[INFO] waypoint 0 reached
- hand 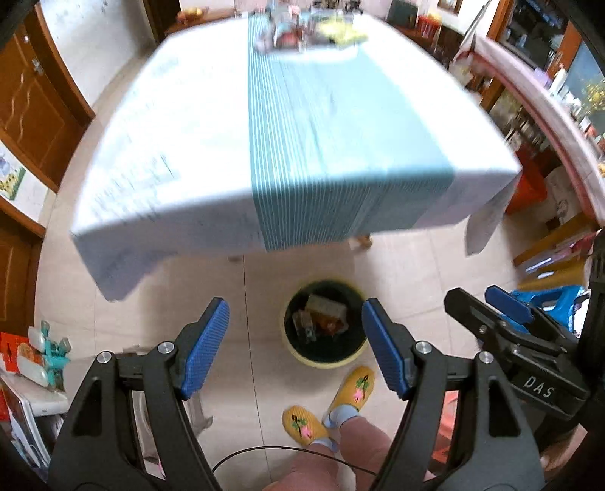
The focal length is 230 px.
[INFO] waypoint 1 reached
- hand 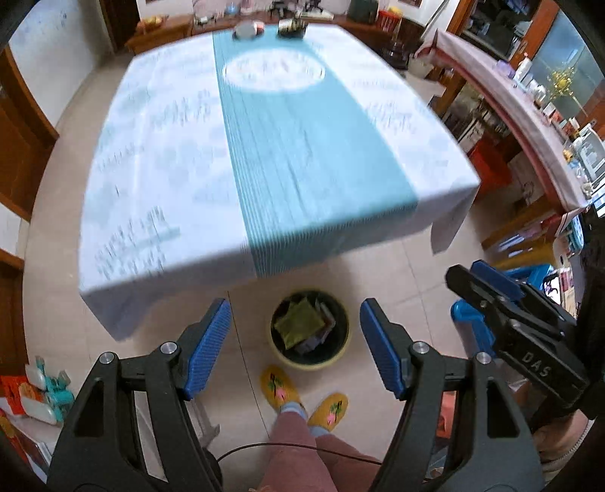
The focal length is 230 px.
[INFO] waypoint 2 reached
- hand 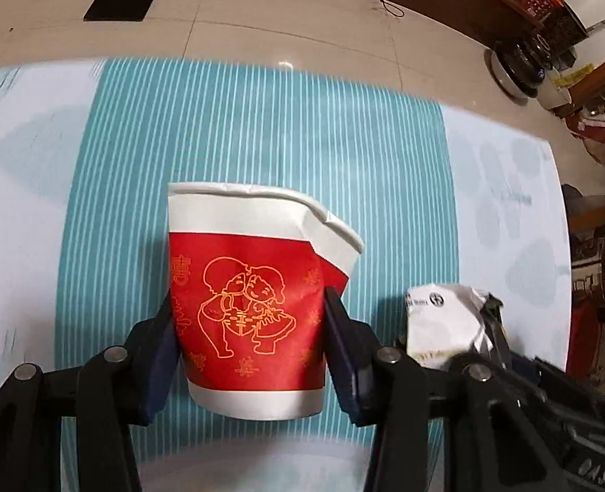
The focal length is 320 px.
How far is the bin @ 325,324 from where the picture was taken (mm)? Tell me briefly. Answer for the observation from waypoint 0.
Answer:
712 mm.
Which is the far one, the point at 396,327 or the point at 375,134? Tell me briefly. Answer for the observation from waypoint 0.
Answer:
The point at 375,134, I'd say.
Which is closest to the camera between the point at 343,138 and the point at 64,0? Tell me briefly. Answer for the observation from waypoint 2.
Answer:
The point at 343,138, I think.
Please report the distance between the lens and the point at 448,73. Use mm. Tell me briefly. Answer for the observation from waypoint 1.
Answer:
Maybe 1790 mm.
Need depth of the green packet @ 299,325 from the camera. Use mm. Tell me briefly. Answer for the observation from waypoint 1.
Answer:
Depth: 762 mm.
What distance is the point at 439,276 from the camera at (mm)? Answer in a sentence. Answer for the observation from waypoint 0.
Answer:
I'd estimate 862 mm.
